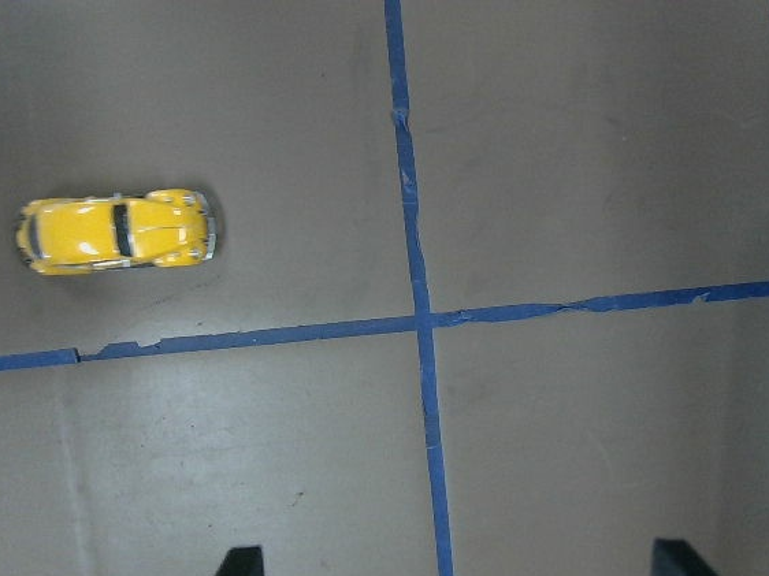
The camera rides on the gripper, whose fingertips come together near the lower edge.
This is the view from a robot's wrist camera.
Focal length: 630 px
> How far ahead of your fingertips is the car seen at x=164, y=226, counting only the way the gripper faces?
236 mm
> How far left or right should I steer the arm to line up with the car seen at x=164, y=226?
Left: 160 mm
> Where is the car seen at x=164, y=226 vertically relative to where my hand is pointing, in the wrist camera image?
Up: 99 mm
